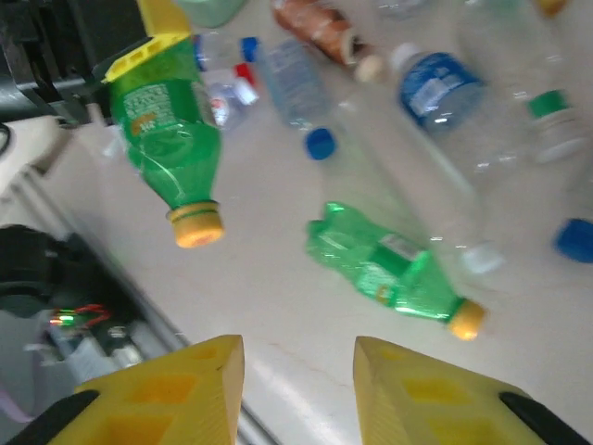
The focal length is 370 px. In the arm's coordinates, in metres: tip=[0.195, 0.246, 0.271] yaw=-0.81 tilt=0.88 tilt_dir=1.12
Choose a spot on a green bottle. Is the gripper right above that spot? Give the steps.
Green bottle: pixel (161, 110)
Where the gripper would land: (412, 353)
Gap right in the image ≈ -0.107 m
Gap up in the image ≈ 0.133 m
Image right, in the arm's axes = (cos(yaw), sin(yaw)) = (cos(-0.81), sin(-0.81)) = (0.689, -0.724)
Image up, in the arm's axes = (-sin(yaw), cos(yaw)) = (0.724, 0.689)
Move = gap right × image right + gap up × image up = -0.107 × (0.689, -0.724) + 0.133 × (0.724, 0.689) = (0.023, 0.169) m
Target = tip + move = (0.195, 0.246) + (0.023, 0.169) = (0.218, 0.415) m
Distance to move = √(0.023² + 0.169²) = 0.171 m
Lined up (within 0.02 m)? 0.171 ≥ 0.02, so no
